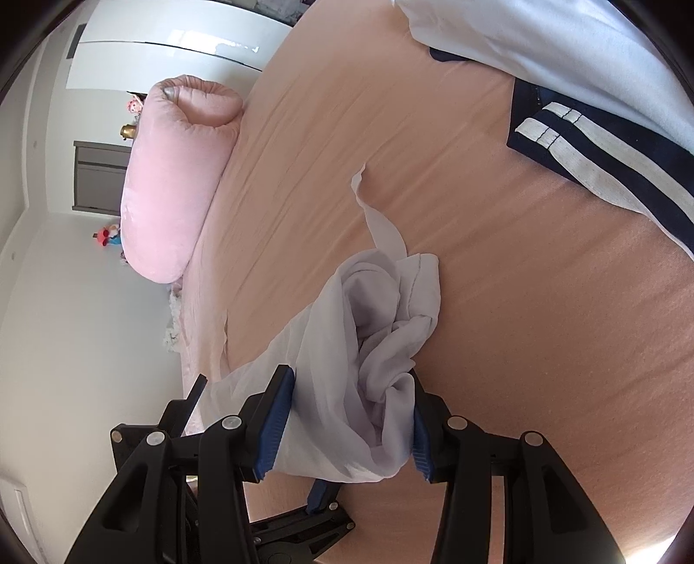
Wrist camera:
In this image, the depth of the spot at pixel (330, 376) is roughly 9.3 centimetres.
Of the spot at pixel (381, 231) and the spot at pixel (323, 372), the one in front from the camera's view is the spot at pixel (323, 372).
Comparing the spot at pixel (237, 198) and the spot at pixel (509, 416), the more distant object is the spot at pixel (237, 198).
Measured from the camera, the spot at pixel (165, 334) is 179.0 centimetres away.
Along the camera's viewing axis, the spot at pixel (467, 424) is 7.1 centimetres out.
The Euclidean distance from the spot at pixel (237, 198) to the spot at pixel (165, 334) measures 189.3 centimetres.
